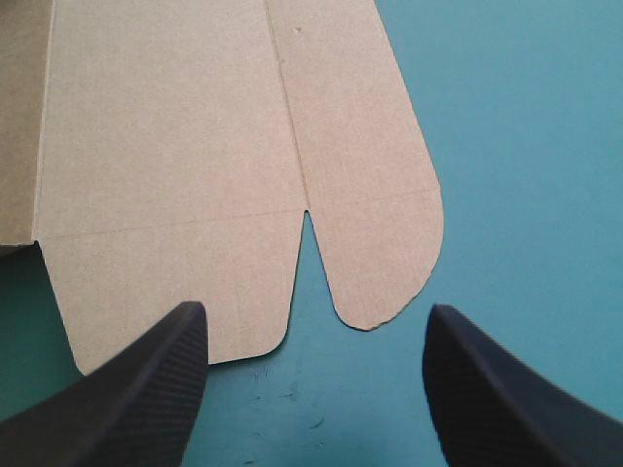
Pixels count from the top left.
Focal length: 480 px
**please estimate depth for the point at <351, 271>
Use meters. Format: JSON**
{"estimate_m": 0.323}

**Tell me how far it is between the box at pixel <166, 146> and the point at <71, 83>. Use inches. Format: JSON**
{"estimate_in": 4.0}

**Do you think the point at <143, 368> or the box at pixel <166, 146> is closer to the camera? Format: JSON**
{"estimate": "point at <143, 368>"}

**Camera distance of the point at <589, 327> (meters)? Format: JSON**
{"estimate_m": 0.306}

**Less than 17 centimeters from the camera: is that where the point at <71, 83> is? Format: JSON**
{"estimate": false}

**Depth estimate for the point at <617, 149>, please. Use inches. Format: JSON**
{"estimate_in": 14.4}

